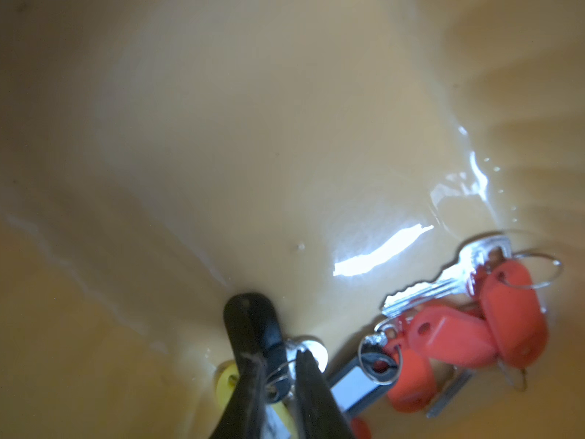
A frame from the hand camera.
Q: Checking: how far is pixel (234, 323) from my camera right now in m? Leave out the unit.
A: 0.096
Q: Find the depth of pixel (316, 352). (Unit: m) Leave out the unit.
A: 0.109
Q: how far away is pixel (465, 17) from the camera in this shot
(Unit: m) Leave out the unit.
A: 0.074
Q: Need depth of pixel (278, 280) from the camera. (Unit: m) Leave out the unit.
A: 0.097
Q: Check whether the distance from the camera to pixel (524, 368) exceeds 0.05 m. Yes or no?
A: yes
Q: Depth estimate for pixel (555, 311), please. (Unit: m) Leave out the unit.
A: 0.107
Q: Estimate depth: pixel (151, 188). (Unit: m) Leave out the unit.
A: 0.084
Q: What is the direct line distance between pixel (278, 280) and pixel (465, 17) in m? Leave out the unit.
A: 0.098
